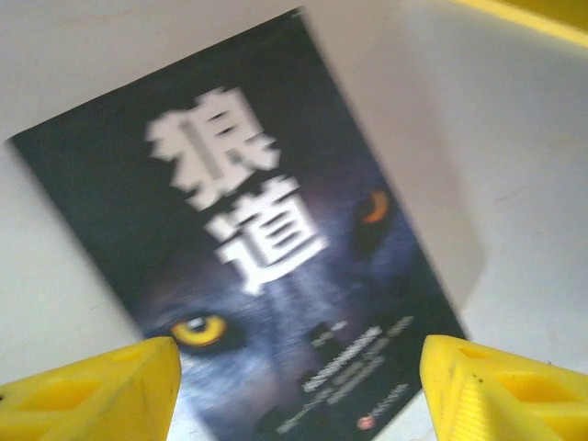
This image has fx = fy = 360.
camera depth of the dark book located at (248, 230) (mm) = 173
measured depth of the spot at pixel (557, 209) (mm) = 270
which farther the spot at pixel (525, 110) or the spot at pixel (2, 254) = spot at pixel (525, 110)
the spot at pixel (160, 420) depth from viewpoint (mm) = 83
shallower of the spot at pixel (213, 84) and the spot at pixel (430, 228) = spot at pixel (213, 84)
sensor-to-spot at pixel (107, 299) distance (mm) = 163
